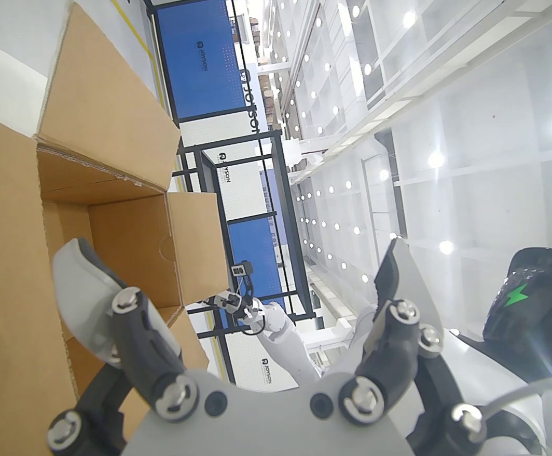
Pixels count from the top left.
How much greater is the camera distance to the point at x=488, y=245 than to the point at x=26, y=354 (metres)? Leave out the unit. 3.70
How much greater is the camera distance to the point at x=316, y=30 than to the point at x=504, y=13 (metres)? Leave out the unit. 2.27
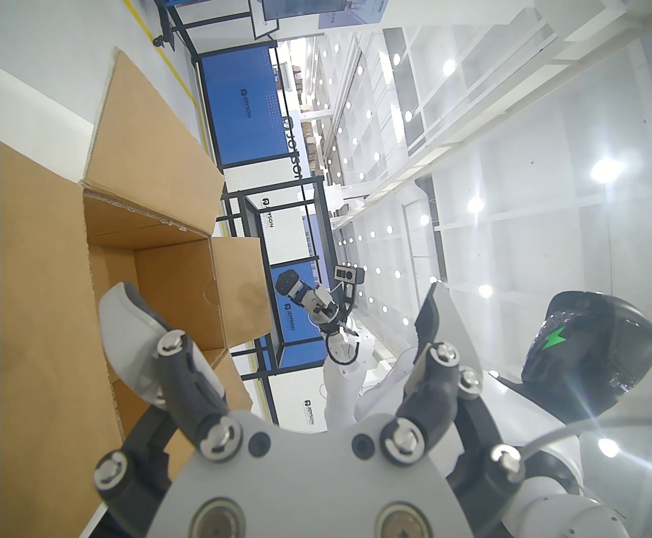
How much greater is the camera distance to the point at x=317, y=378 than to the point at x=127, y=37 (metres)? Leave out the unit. 1.69
